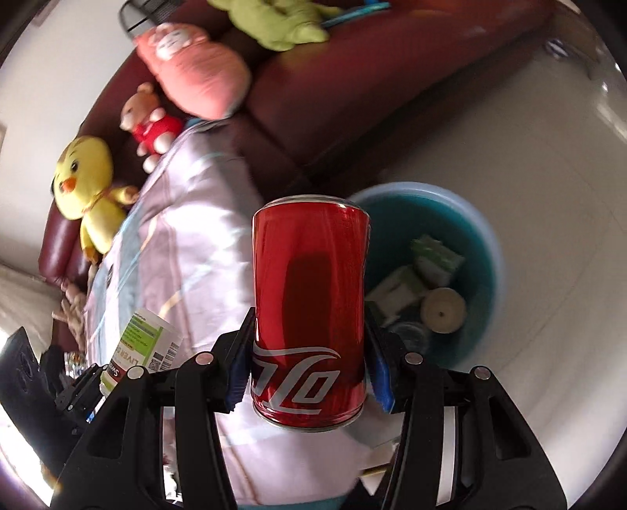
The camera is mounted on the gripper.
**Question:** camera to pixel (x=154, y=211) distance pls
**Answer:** 45.1cm

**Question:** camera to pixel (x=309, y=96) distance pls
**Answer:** 44.2cm

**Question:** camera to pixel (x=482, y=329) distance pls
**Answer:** 18.0cm

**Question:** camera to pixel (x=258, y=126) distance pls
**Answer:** 49.5cm

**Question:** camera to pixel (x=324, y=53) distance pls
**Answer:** 44.4cm

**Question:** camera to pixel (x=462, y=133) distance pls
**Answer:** 64.7cm

